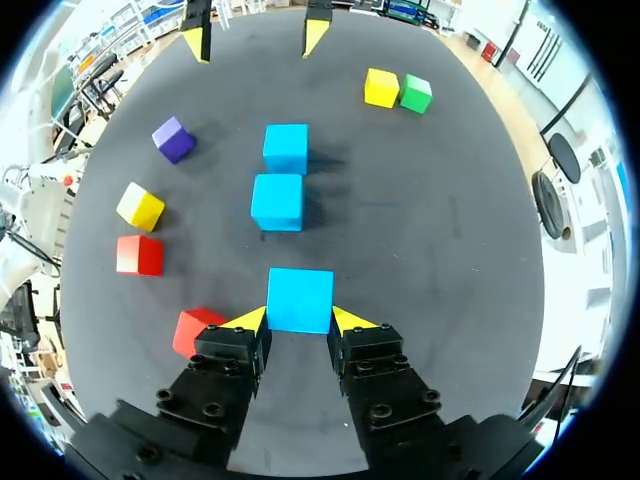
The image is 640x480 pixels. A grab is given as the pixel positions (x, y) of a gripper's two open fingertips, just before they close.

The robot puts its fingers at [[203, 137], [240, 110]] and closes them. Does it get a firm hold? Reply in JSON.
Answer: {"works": false, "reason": "misses"}

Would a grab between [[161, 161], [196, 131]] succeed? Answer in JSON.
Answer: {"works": true}

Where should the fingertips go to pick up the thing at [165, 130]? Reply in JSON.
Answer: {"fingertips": [[158, 162], [197, 127]]}

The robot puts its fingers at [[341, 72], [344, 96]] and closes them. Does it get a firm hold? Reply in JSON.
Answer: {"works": false, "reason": "misses"}

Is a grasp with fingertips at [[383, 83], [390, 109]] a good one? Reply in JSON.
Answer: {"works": true}

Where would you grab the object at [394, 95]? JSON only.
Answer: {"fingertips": [[365, 78], [376, 108]]}

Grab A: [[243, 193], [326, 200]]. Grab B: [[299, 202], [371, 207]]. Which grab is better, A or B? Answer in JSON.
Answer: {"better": "A", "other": "finger_hits_object"}

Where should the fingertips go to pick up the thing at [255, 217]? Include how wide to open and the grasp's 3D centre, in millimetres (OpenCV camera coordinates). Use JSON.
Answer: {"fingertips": [[246, 208], [319, 209]], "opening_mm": 53, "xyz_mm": [-17, -17, 148]}

